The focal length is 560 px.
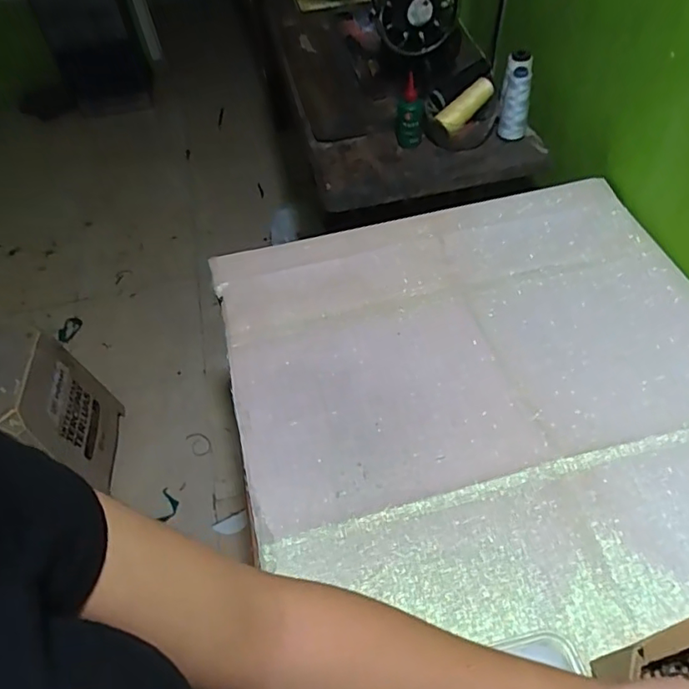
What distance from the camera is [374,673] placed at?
1.056 ft

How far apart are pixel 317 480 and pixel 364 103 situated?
0.803 meters

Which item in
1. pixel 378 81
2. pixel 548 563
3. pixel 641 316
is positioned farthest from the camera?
pixel 378 81

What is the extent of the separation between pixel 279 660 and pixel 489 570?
0.299 metres

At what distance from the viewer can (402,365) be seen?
689 mm

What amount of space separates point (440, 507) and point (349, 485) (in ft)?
0.324

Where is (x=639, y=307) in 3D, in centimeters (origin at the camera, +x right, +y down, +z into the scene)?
(37.7, -4.7, 71.9)

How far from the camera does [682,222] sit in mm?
748

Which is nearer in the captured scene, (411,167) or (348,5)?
(411,167)

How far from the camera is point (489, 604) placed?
51.8 centimetres

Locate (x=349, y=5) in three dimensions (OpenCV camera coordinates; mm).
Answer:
(12, -867, 1439)

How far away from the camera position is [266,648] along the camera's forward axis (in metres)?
0.295

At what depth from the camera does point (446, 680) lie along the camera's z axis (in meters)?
0.332

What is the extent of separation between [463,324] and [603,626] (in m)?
0.365

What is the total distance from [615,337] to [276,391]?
0.422 metres

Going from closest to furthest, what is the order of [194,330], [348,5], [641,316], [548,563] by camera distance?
1. [548,563]
2. [641,316]
3. [348,5]
4. [194,330]

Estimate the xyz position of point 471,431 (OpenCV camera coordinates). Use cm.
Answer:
(14.2, 9.7, 62.8)

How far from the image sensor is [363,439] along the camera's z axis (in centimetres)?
63.3

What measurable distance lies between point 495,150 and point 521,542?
0.709m

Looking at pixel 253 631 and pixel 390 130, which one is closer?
pixel 253 631

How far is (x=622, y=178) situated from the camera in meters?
0.872

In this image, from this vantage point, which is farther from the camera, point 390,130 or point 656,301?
point 390,130

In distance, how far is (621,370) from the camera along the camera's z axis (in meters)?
0.667
